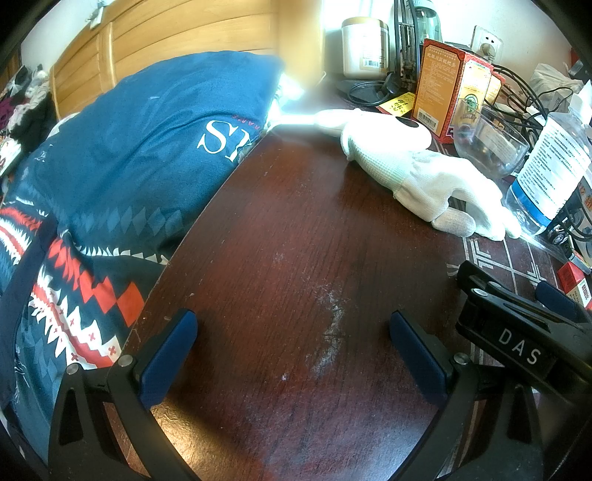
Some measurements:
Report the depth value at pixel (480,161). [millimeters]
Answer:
234
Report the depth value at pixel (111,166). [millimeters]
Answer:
218
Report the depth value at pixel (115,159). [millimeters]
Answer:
220
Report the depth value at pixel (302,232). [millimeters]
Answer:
182
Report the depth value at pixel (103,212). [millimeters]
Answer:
204
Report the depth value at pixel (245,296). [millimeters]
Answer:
153
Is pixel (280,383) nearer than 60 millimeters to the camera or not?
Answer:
no
